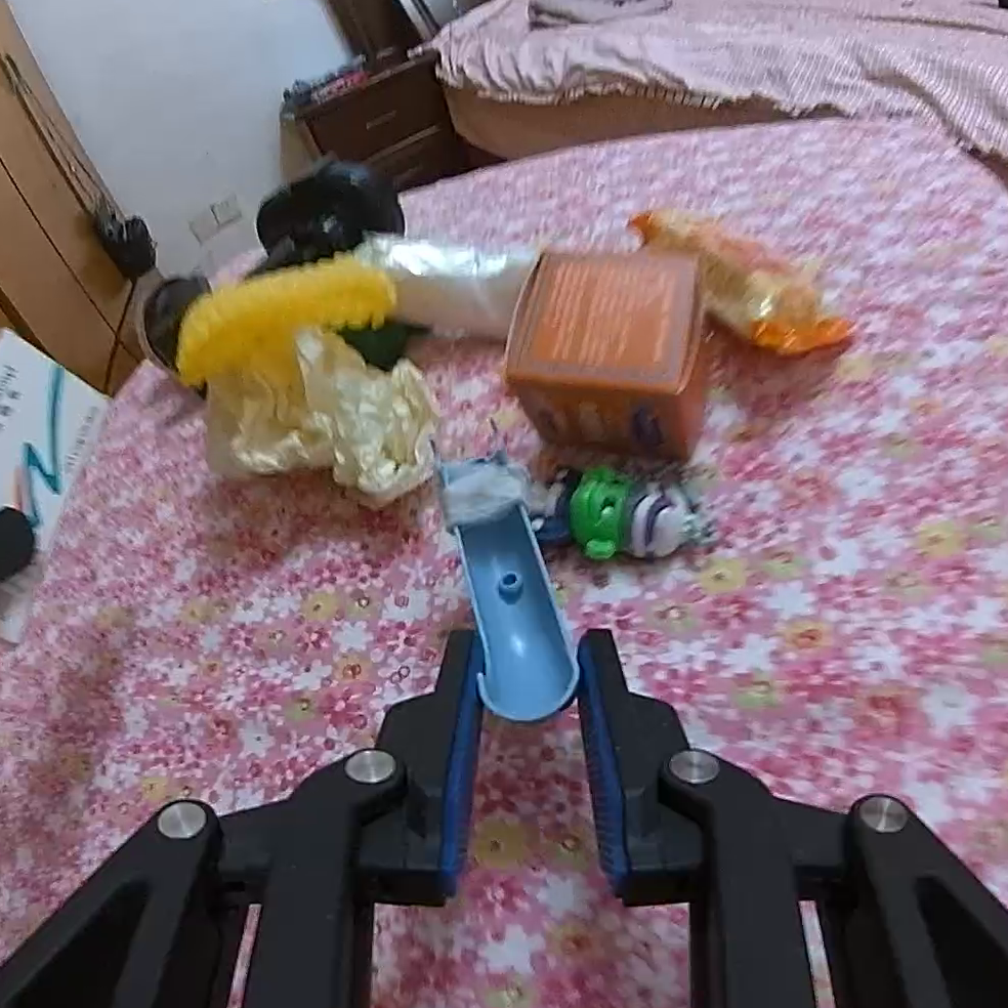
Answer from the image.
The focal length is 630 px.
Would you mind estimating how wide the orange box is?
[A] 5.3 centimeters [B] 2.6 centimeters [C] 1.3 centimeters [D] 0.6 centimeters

[A] 5.3 centimeters

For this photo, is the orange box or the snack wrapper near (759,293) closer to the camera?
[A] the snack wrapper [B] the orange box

[B] the orange box

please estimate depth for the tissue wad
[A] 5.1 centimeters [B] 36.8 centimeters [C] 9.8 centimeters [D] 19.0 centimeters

[D] 19.0 centimeters

